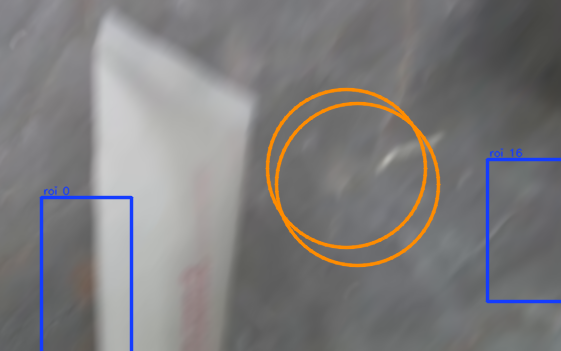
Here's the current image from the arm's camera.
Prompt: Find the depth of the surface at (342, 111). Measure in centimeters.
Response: Approx. 15.5 cm

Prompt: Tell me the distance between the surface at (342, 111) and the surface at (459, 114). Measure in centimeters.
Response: Approx. 2.9 cm

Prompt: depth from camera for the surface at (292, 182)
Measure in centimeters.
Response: Approx. 15.0 cm

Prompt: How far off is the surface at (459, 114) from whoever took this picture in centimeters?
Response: Approx. 15.2 cm

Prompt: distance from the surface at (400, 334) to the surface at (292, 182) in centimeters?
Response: Approx. 4.9 cm

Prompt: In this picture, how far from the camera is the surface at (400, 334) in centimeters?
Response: Approx. 13.6 cm

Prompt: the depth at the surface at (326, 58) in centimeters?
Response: Approx. 16.0 cm

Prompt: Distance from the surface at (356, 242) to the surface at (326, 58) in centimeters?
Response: Approx. 5.3 cm

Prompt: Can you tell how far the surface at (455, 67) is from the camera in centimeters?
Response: Approx. 15.6 cm

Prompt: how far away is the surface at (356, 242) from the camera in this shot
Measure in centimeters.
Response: Approx. 14.3 cm

